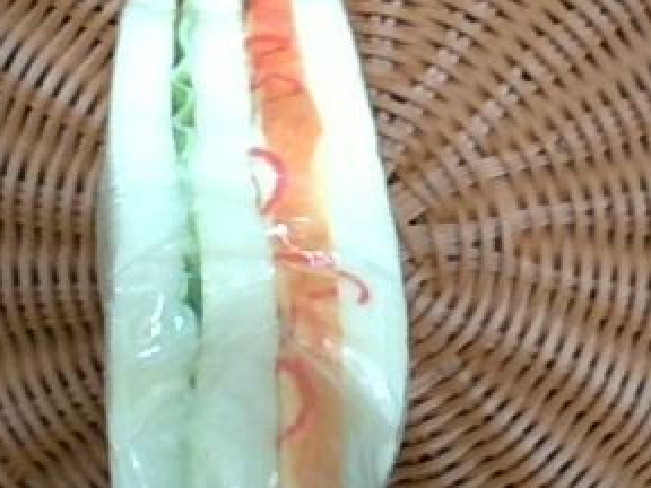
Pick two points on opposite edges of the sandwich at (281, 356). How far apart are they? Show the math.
Physical span ≈ 4.6 cm
Opposite edges: (107, 363), (407, 351)
Span in pixels = √((407 − 107)² + (363 − 351)²) = 300 px
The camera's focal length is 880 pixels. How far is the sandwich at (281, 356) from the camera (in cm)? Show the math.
Distance = focal length × physical span / span in pixels = 880 × 4.6 / 300 = 13.5 cm
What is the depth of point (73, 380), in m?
0.222
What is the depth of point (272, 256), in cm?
13.7
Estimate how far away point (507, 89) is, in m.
0.214
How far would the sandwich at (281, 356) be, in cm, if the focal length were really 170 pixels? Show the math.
Distance = focal length × physical span / span in pixels = 170 × 4.6 / 300 = 2.6 cm
